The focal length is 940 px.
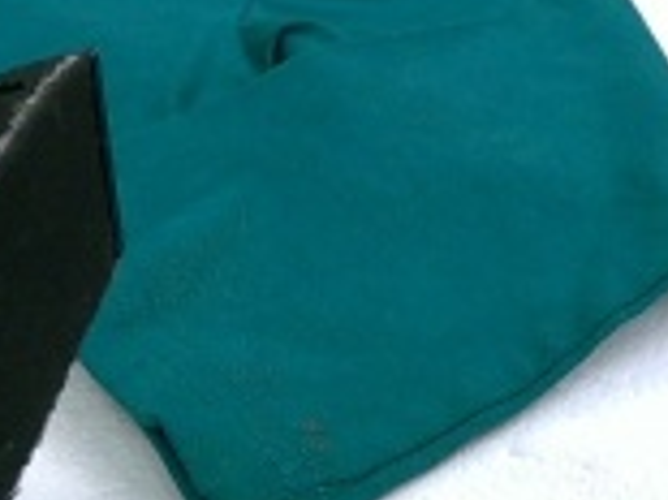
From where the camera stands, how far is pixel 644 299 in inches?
6.87

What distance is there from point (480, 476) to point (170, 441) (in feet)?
0.167

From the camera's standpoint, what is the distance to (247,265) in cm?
19.3

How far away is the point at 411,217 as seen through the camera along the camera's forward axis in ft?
0.675

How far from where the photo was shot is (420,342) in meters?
0.179

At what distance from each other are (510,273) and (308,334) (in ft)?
0.147

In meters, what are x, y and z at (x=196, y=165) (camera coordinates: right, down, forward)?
(-0.032, -0.020, 0.218)

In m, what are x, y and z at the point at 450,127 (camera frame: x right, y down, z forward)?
(0.029, -0.031, 0.233)

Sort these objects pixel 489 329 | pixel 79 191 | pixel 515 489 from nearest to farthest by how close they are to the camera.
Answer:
1. pixel 79 191
2. pixel 515 489
3. pixel 489 329

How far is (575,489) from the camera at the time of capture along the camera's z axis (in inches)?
6.13

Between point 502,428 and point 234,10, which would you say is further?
point 234,10

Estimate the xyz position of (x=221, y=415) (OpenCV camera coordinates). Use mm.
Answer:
(-19, 28, 162)

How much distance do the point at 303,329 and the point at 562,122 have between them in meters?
0.097

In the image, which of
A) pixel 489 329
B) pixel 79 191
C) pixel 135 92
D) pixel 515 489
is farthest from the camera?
pixel 135 92

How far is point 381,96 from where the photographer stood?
23.8 centimetres

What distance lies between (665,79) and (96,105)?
17.3 centimetres

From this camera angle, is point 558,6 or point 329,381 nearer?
point 329,381

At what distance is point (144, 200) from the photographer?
0.690 feet

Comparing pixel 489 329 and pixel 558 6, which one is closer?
pixel 489 329

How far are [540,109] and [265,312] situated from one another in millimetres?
101

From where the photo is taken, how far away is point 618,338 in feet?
0.598

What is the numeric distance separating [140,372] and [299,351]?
0.029 m

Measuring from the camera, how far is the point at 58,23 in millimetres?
275
